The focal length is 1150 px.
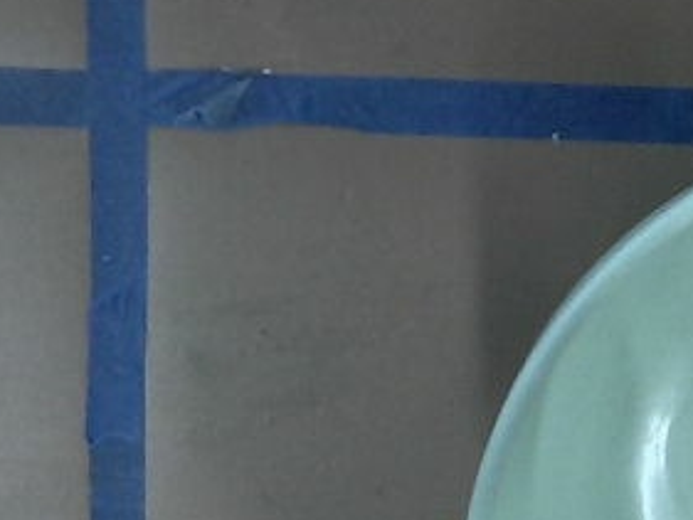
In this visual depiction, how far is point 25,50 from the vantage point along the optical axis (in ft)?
0.666

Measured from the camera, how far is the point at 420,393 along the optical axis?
21.1cm

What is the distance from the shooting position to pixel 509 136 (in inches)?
7.85

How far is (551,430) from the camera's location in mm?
182

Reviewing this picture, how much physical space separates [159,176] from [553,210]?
70 millimetres

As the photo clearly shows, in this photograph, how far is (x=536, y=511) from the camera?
180 millimetres

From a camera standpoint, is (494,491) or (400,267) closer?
(494,491)

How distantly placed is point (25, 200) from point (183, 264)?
0.096ft

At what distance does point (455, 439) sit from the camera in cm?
21.2

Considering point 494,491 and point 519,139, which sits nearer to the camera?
point 494,491

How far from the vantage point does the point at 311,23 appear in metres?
0.198

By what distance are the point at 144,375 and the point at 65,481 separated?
25 mm

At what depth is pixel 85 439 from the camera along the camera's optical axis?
217 millimetres

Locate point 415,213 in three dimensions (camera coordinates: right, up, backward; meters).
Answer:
(0.012, 0.008, -0.204)

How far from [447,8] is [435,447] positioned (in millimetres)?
80

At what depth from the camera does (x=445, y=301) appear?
207mm

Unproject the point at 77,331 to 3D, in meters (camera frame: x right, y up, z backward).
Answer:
(-0.048, -0.013, -0.213)

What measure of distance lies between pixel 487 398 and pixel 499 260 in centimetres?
2.6

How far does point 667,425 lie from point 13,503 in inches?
4.73

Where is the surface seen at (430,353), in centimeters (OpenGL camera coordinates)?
(1.5, -1.7, -20.9)
